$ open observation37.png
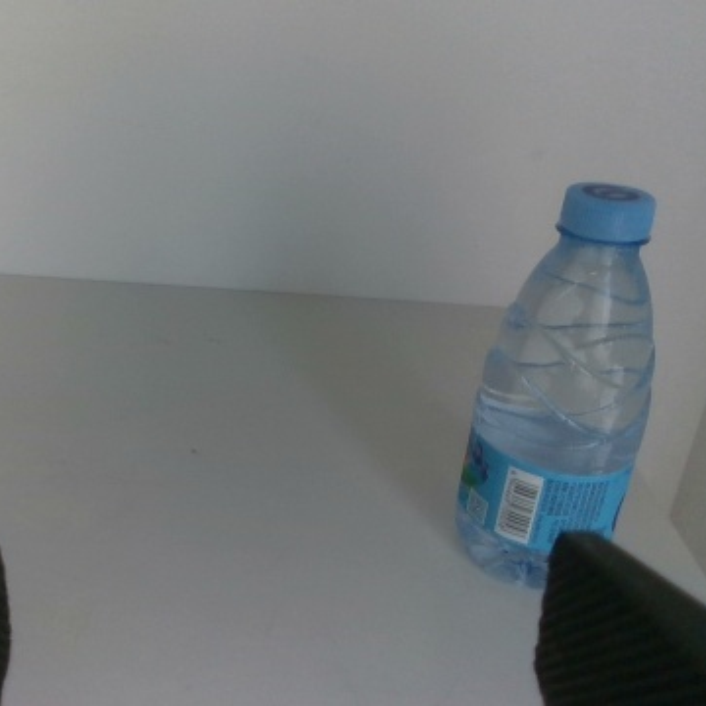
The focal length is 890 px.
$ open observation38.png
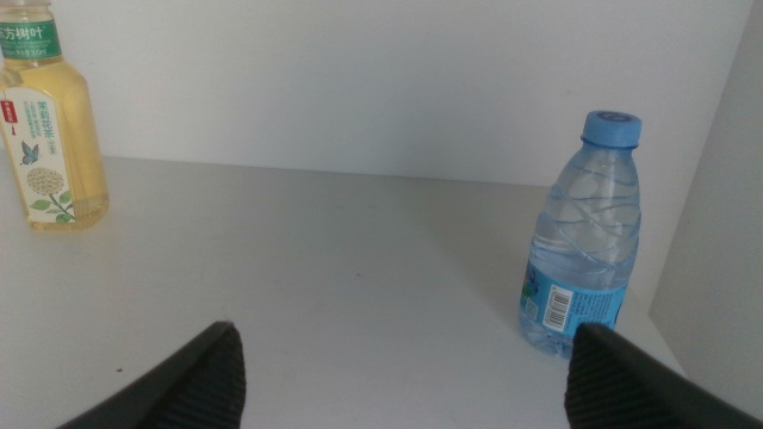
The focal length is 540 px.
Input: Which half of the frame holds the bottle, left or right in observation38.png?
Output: right
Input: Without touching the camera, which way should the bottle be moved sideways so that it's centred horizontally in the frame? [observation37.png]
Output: left
